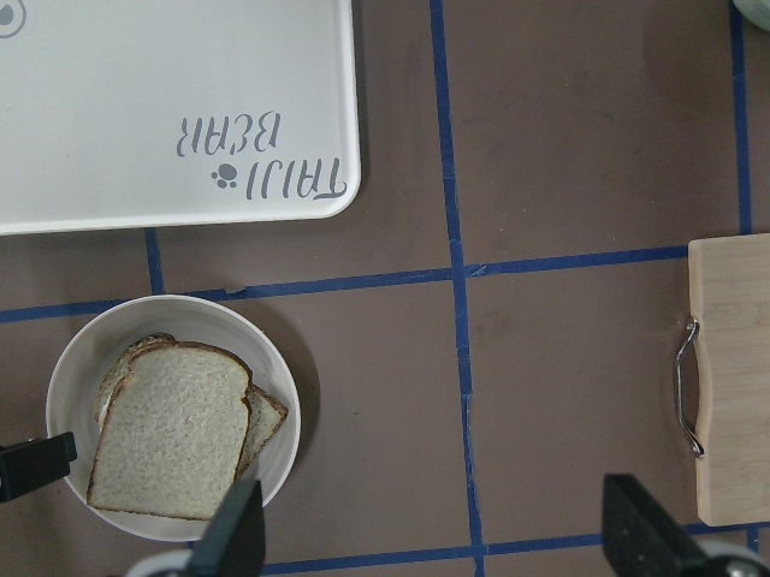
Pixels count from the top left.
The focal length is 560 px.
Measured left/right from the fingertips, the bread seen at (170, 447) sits eighteen centimetres to the left.
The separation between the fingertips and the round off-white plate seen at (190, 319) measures thirty-four centimetres.
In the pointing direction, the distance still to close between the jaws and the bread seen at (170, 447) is twenty-five centimetres.
